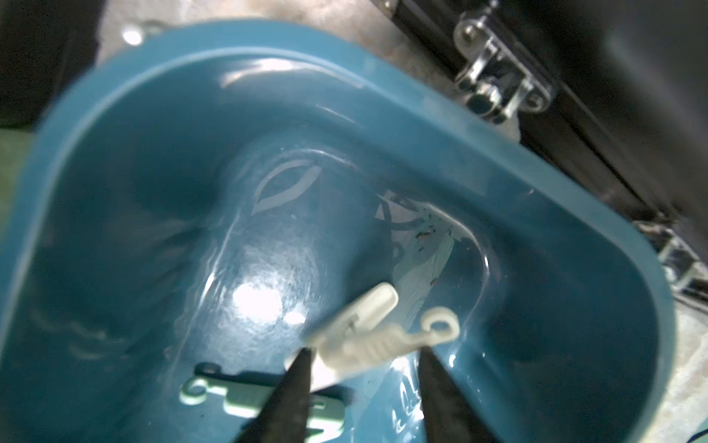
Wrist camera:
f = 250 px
Operator: If the white plastic clothespin near column 364, row 325 and the pale teal clothespin near column 238, row 394 swapped places, which one would move rightward in the picture, the white plastic clothespin near column 364, row 325 or the pale teal clothespin near column 238, row 394?
Robot: the pale teal clothespin
Operator: In a NumPy image array indexed as img[row, col] with row 0 at the top, is the row index of the pale teal clothespin near column 238, row 394 larger than that of the white plastic clothespin near column 364, row 325?
Robot: yes
Operator: Which direction, left or right, would you tug the pale teal clothespin near column 238, row 394 to get it farther from the middle of the image?
Robot: left
